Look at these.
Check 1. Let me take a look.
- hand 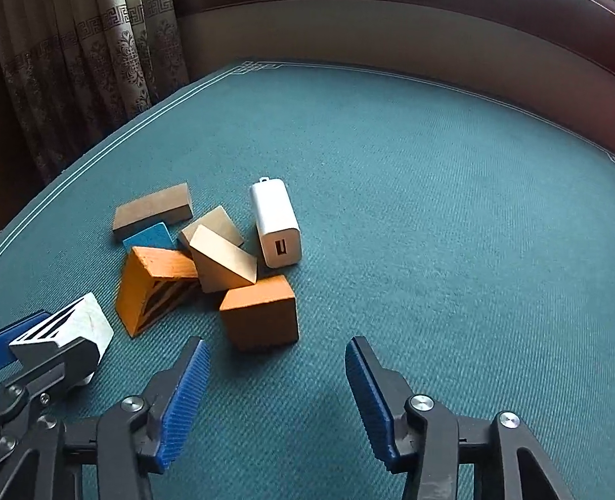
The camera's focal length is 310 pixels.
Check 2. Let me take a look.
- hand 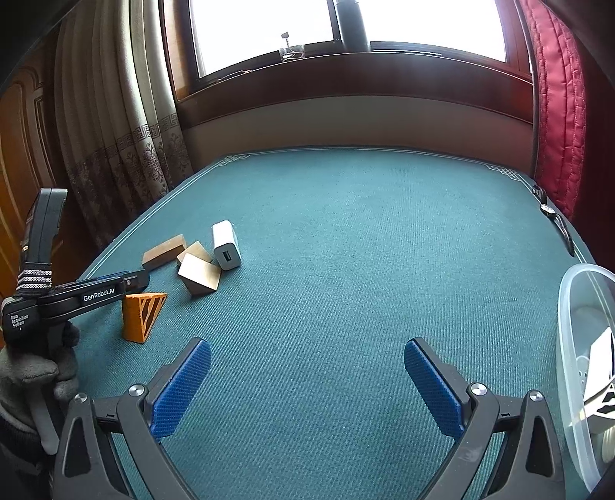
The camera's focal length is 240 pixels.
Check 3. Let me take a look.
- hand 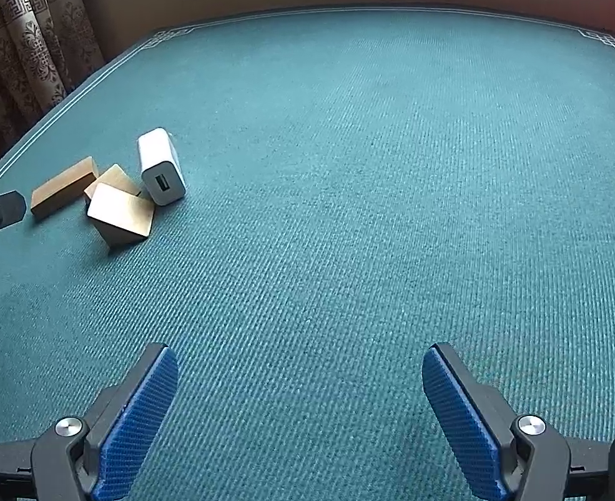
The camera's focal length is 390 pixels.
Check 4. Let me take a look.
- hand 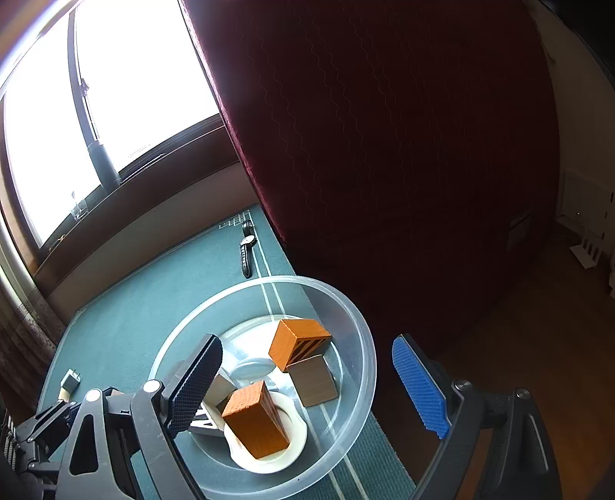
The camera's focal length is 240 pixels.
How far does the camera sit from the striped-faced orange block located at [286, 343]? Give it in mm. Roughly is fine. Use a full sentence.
From the lens, the striped-faced orange block located at [286, 343] is about 200 mm away.
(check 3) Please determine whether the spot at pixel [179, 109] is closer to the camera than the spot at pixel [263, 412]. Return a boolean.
false
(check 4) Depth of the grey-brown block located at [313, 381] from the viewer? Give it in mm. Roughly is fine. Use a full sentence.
The grey-brown block located at [313, 381] appears at a camera distance of 170 mm.
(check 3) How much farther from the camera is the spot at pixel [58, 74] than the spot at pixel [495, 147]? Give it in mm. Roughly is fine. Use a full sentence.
The depth of the spot at pixel [58, 74] minus the depth of the spot at pixel [495, 147] comes out to 419 mm.
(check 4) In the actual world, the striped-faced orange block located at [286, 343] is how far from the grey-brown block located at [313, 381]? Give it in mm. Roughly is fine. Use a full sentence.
Measured point to point, the striped-faced orange block located at [286, 343] and the grey-brown block located at [313, 381] are 45 mm apart.
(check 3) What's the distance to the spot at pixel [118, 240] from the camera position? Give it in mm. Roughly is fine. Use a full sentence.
The distance from the camera to the spot at pixel [118, 240] is 204 mm.
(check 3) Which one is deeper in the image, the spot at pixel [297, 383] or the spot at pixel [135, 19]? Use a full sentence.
Comparing how far the spot at pixel [135, 19] and the spot at pixel [297, 383] are from the camera, the farther is the spot at pixel [135, 19].
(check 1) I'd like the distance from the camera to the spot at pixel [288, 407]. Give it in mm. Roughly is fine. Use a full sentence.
The range from the camera to the spot at pixel [288, 407] is 124 mm.
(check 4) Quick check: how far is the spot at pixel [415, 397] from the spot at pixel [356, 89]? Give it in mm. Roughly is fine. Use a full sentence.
The real-world distance between the spot at pixel [415, 397] and the spot at pixel [356, 89] is approximately 436 mm.
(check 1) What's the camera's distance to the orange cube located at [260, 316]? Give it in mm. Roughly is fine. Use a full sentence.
Along the camera's viewing axis, the orange cube located at [260, 316] is 122 mm out.
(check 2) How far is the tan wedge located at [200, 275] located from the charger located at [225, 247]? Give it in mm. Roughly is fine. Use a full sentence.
The tan wedge located at [200, 275] and the charger located at [225, 247] sit about 36 mm from each other.
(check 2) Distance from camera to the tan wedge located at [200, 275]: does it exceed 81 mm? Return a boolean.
true
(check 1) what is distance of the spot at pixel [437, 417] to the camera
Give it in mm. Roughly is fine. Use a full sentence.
Relative to the camera, the spot at pixel [437, 417] sits at a depth of 69 mm.
